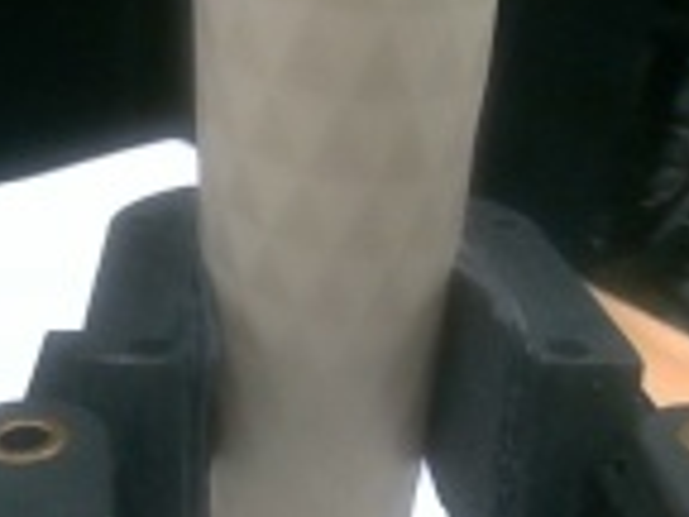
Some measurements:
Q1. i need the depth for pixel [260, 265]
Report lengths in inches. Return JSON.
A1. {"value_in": 3.3}

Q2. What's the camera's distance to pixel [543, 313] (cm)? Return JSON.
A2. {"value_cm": 8.3}

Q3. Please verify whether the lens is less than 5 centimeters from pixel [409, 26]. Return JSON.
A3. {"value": false}

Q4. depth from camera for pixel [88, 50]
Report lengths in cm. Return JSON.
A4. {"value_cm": 123.4}

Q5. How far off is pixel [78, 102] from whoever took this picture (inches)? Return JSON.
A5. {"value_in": 49.5}

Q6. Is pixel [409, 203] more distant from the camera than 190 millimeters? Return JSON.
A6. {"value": false}

